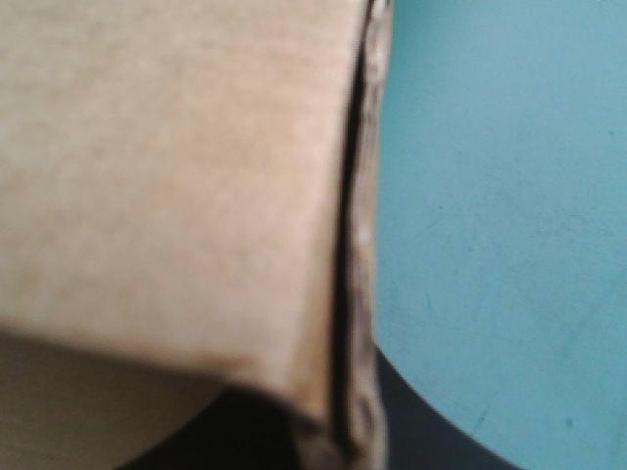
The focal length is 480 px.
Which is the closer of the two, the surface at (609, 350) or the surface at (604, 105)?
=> the surface at (609, 350)
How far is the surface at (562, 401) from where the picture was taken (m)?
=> approx. 0.212 metres
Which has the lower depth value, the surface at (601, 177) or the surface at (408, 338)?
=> the surface at (408, 338)
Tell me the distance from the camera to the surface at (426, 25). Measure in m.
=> approx. 0.316 metres
